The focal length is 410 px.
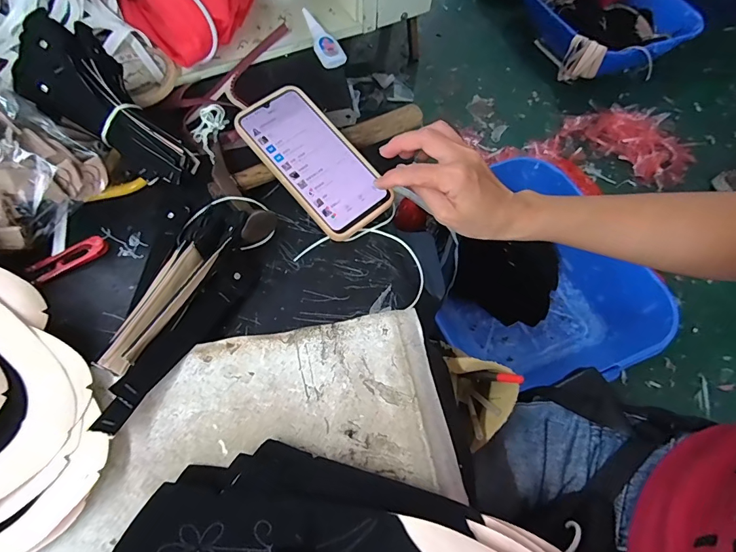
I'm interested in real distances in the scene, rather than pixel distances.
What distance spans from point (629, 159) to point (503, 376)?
1.348 m

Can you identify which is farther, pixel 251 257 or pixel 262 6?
pixel 262 6

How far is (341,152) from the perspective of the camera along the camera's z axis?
40.3 cm

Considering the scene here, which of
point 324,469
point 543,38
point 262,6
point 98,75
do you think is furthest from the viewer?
point 543,38

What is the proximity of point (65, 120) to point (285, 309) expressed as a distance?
26.8 centimetres

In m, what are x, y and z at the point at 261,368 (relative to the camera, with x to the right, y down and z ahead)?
(-0.079, 0.069, 0.302)

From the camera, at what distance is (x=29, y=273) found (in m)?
0.355

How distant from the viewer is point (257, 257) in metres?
0.374

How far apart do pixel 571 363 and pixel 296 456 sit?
36.41 inches

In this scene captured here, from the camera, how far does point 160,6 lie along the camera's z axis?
0.433 meters

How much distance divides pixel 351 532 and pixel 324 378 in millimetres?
99

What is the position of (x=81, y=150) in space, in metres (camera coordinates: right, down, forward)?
(-0.247, -0.108, 0.352)

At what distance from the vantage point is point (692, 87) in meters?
1.530

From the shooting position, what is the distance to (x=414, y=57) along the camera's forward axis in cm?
162.8

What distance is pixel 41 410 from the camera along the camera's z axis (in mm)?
263

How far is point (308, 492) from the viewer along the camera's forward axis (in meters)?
0.249

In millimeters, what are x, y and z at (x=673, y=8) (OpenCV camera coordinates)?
(1157, -1012, 1547)

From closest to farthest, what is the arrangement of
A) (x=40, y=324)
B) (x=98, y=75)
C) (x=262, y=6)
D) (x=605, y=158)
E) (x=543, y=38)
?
(x=40, y=324) → (x=98, y=75) → (x=262, y=6) → (x=605, y=158) → (x=543, y=38)

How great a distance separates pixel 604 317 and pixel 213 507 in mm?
1053

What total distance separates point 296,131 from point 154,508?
328mm

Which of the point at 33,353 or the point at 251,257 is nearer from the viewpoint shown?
the point at 33,353

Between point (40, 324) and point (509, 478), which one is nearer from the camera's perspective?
point (40, 324)

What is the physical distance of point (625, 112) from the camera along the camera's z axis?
1402 mm
